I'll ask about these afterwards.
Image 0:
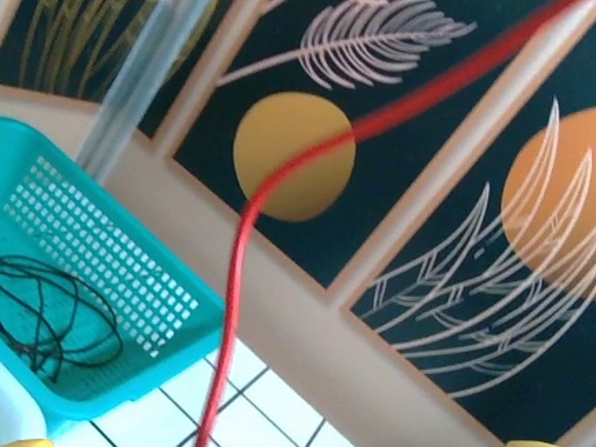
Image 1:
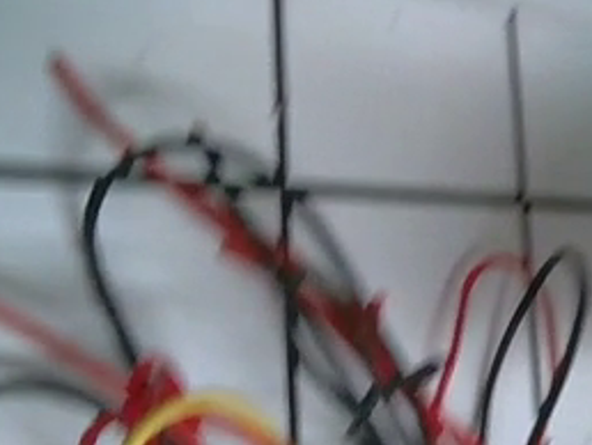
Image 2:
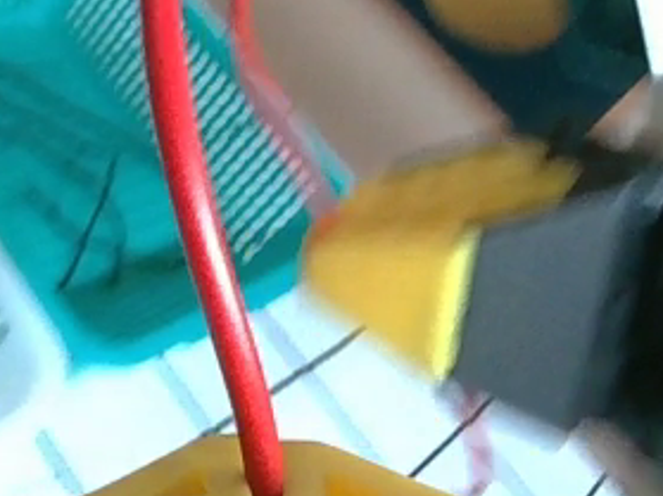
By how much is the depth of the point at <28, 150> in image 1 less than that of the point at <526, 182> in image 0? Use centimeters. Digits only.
46.0
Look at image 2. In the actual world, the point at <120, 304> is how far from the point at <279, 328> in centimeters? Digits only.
12.8
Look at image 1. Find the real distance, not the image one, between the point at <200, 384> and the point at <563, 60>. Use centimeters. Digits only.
18.8
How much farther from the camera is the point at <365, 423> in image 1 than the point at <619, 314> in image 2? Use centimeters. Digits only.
4.0
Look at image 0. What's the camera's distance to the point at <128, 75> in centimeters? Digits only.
80.6
